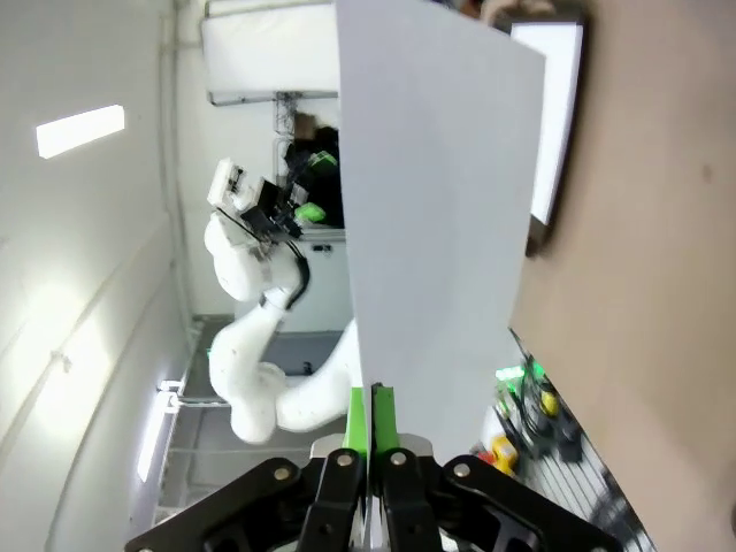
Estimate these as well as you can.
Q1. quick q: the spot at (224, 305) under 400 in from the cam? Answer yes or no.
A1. Yes.

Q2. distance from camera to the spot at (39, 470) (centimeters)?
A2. 144.7 cm.

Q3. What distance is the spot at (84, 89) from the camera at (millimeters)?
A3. 2040 mm.

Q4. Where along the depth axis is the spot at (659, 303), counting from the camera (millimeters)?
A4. 359 mm.

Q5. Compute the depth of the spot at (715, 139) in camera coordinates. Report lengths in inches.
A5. 10.4 in.

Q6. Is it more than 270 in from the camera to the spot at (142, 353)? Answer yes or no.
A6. No.

